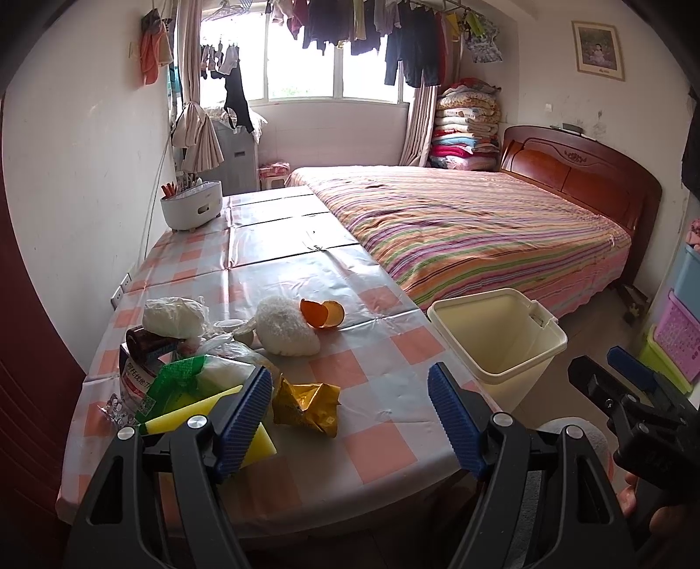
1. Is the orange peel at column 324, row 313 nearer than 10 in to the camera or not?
No.
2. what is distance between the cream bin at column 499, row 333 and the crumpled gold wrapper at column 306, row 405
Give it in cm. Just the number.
42.6
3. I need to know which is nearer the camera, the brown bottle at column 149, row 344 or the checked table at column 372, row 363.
brown bottle
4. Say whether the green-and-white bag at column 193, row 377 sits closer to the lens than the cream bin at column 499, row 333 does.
Yes.
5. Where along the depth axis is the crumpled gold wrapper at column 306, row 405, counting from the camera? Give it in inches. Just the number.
9.0
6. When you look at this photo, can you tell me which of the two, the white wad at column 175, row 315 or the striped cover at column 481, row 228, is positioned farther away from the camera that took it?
striped cover
